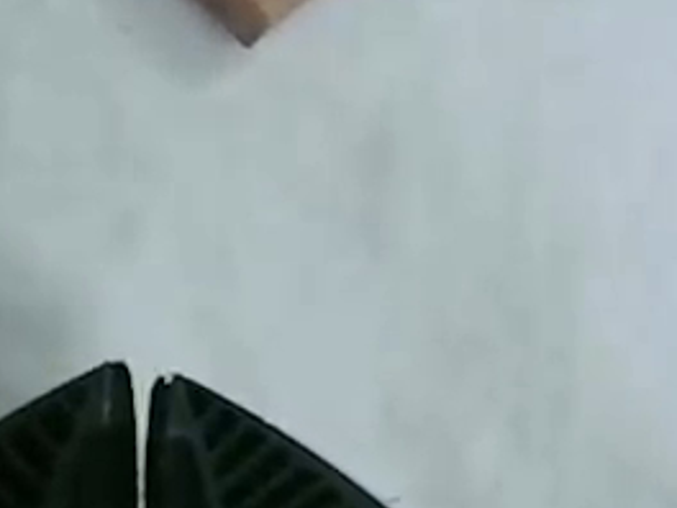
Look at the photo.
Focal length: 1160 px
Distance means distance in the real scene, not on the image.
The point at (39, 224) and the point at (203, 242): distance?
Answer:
2.2 cm.
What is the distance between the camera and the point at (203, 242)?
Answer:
15.3 cm.
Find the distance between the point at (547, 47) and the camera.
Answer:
17.3 cm.
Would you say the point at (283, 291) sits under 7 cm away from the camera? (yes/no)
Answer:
No.
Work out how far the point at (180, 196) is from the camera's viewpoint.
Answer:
15.2 cm.
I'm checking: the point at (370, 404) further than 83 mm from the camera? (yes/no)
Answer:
Yes.
